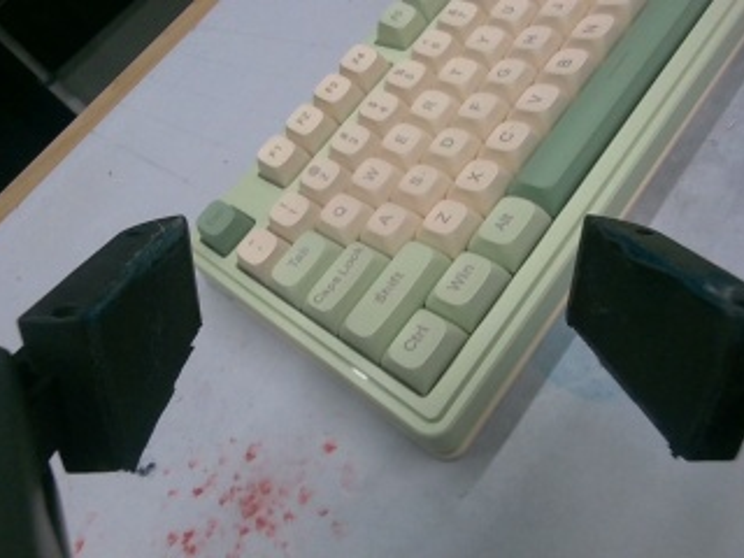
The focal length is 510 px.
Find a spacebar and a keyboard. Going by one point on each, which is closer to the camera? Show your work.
Spacebar: at (547, 180), depth ≈ 16.0 cm
Keyboard: at (489, 122), depth ≈ 18.4 cm
Depths: 16.0 < 18.4
Closer: spacebar
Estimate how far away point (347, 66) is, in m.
0.221
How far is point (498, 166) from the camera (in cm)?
16.9
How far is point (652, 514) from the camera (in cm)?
12.9
